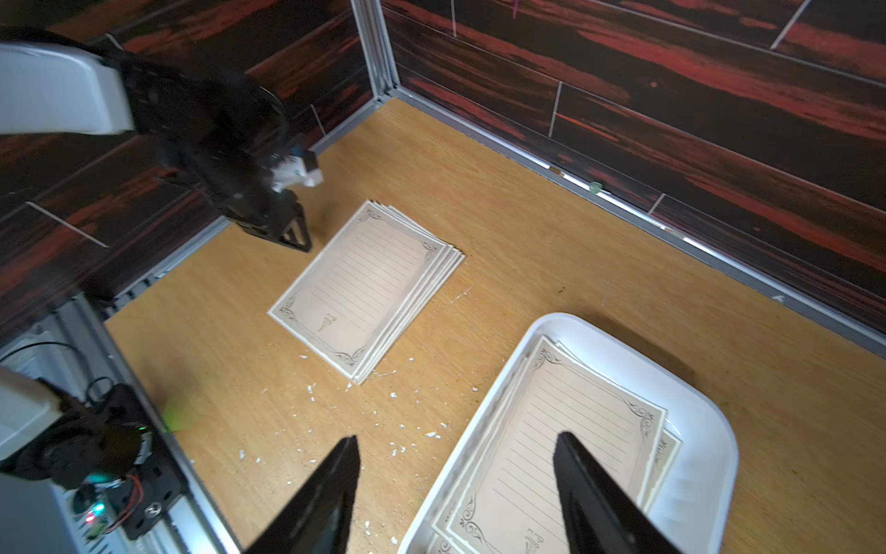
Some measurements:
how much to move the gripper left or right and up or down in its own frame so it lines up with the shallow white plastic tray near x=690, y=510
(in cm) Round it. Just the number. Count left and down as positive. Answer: (-26, 27)
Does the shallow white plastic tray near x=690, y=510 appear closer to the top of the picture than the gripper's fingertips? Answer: no
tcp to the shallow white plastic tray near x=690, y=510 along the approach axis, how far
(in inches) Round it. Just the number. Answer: 5
